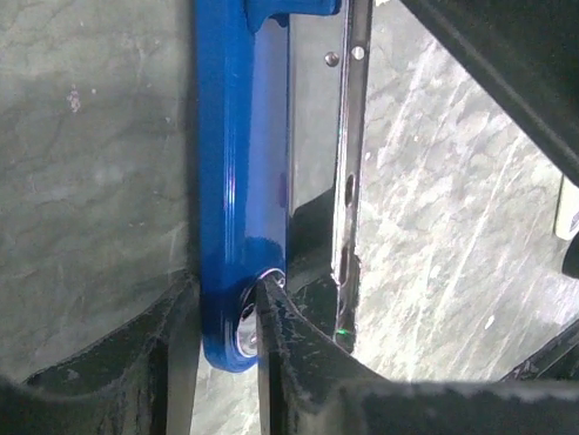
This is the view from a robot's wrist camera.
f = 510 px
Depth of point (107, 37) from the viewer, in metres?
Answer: 0.108 m
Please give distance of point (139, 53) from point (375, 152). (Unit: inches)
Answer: 4.0 in
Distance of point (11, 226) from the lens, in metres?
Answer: 0.108 m
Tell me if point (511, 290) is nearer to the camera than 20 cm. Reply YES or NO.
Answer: NO
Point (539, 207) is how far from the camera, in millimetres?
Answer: 327 mm
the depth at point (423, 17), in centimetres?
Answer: 8.9 cm
